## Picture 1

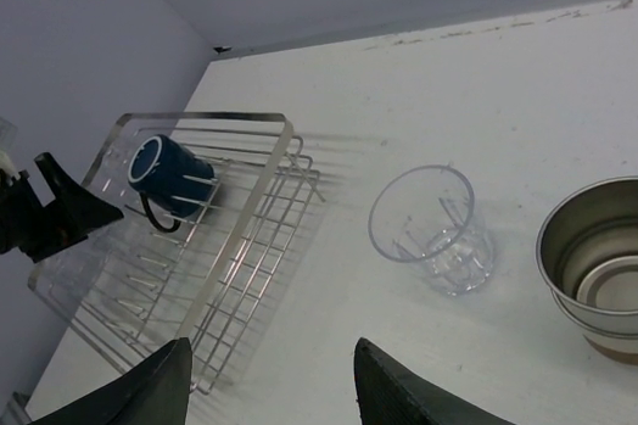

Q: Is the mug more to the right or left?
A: left
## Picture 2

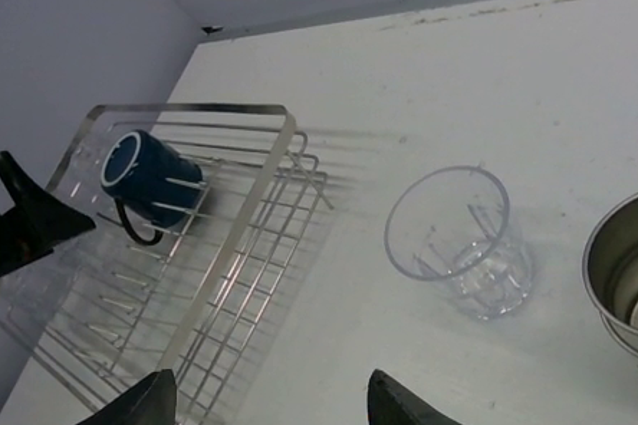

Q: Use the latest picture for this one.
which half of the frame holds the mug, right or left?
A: left
